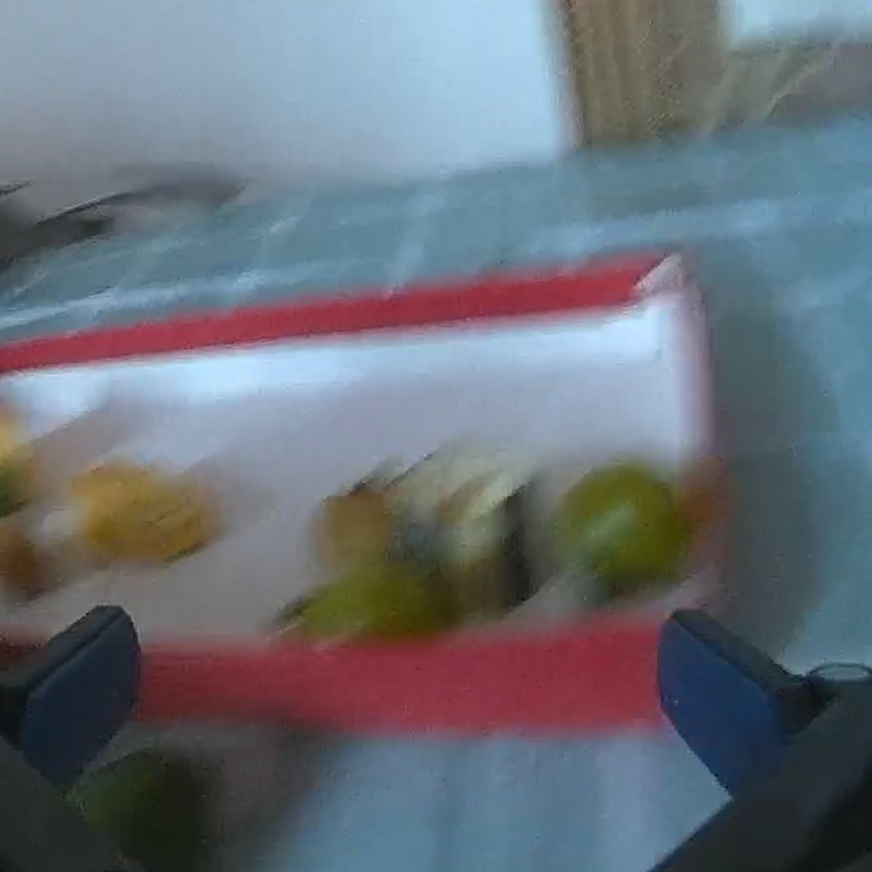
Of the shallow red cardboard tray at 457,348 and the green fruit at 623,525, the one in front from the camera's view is the green fruit.
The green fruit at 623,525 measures 3.2cm across.
